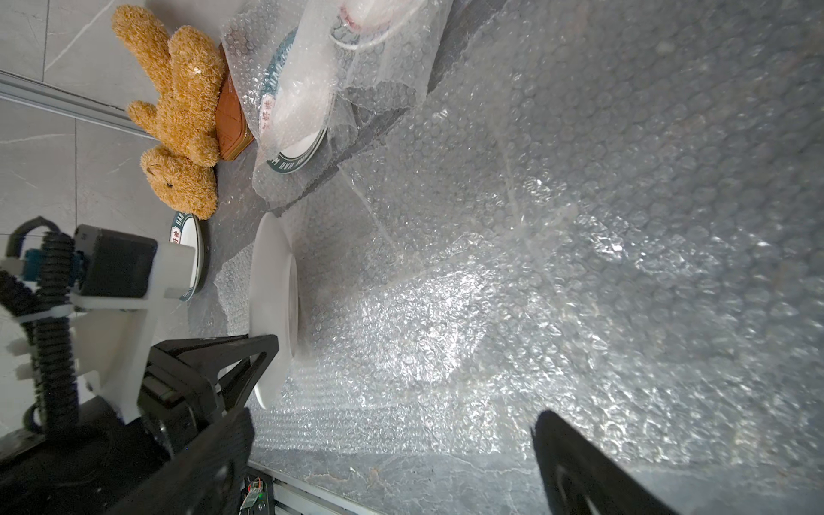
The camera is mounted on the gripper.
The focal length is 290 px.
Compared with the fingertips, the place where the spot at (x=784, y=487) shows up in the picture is lower.
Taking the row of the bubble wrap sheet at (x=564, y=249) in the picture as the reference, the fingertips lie below it.
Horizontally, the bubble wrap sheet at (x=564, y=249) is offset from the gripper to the right.
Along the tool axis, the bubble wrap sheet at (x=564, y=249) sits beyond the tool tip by 0.13 metres.
